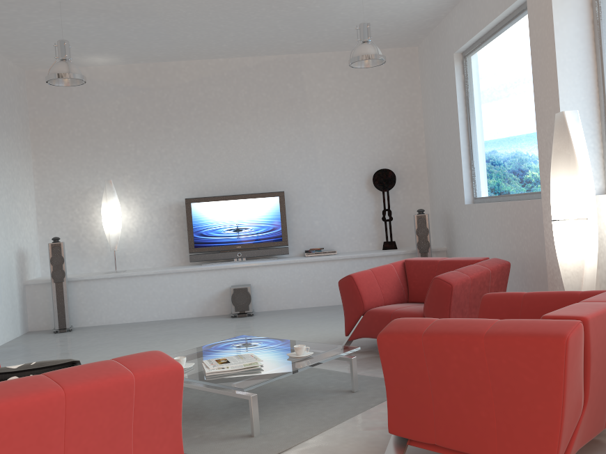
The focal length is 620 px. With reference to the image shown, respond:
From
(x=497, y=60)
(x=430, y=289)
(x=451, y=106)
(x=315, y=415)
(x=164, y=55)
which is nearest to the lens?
(x=315, y=415)

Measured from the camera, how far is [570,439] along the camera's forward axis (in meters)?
2.49

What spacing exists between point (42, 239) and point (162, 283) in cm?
192

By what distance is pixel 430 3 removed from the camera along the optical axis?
6.99 m

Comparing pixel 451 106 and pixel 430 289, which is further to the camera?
pixel 451 106

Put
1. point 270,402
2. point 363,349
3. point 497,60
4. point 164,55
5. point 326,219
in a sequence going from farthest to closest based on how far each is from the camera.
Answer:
point 326,219 → point 164,55 → point 497,60 → point 363,349 → point 270,402

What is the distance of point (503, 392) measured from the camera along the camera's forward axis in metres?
2.54

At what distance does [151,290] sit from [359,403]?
470cm

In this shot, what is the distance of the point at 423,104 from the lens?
28.7ft

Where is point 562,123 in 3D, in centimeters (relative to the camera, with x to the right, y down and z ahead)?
(174, -69, 416)

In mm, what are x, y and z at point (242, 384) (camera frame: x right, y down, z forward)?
(-345, 887, 3498)

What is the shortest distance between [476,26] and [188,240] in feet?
14.8

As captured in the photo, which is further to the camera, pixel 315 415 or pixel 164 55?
pixel 164 55

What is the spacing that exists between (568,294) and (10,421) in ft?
8.78

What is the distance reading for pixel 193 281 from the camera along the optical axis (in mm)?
8046

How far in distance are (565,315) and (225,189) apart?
6.59 metres

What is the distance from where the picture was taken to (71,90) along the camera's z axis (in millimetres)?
8477

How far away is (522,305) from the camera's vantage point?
3.42 m

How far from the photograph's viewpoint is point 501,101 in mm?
6407

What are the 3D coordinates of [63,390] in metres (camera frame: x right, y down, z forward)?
(-0.85, 0.58, 2.17)

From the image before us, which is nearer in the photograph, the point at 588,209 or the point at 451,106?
the point at 588,209

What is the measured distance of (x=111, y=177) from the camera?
8.54 metres

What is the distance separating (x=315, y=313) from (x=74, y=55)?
4.53 metres
